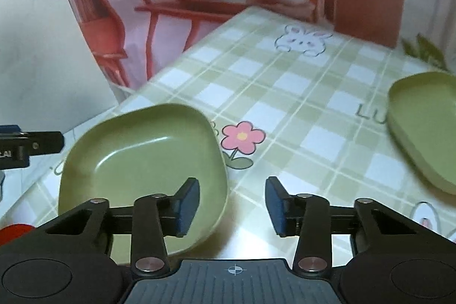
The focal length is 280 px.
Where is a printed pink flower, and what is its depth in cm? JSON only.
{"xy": [241, 137], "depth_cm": 27.3}
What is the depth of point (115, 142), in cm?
25.3
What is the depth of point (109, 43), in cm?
76.1
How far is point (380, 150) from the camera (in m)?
0.240
